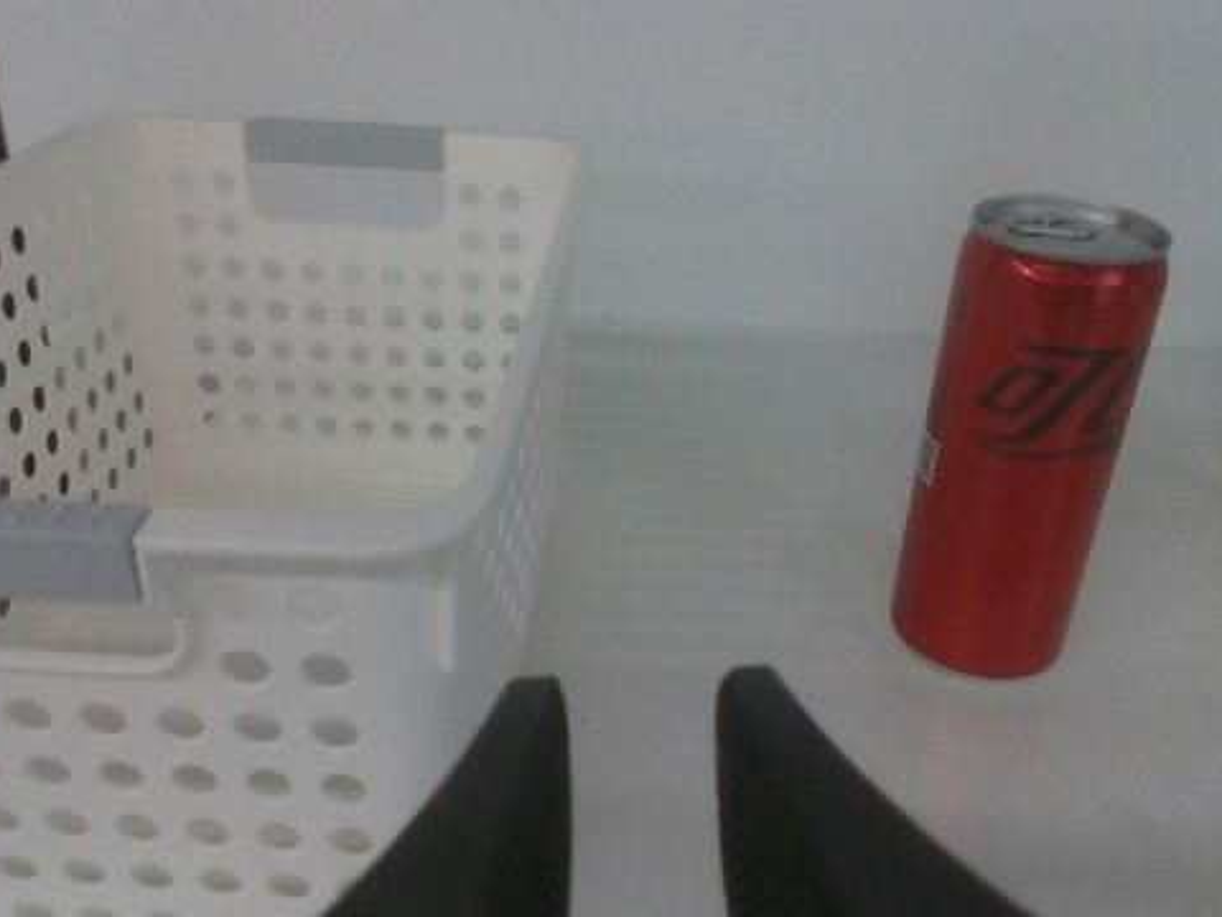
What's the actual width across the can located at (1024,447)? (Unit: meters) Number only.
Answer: 0.055
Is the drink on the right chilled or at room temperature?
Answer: I can't tell its temperature from a photo.
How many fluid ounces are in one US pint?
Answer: There are 16 US fluid ounces in one US pint.
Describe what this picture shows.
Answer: A white plastic basket with grey handles stands on a pale surface to the left of a red drink can, with two dark gripper fingers reaching in from the bottom edge.
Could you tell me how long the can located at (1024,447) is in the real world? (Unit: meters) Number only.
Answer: 0.149
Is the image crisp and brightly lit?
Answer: No, it looks rather dim and a little soft, with muted contrast.
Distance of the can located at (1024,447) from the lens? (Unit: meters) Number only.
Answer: 0.326
